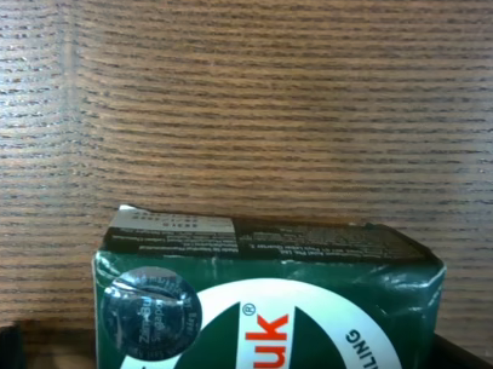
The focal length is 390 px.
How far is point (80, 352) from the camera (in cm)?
10.2
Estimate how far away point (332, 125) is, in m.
0.091
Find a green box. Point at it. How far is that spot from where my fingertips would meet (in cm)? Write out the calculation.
Where the fingertips would meet: at (211, 347), depth ≈ 9.5 cm
Green box: at (267, 316), depth ≈ 7.3 cm
Ahead = object depth - fingertip depth = 7.3 - 9.5 = -2.2 cm
Right of the fingertips ≈ 1.1 cm
Down from the fingertips ≈ -1.4 cm
Straight-line distance = √(ahead² + right² + down²) = √((-2.2)² + 1.1² + (-1.4)²) = 2.8 cm
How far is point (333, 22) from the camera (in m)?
0.086
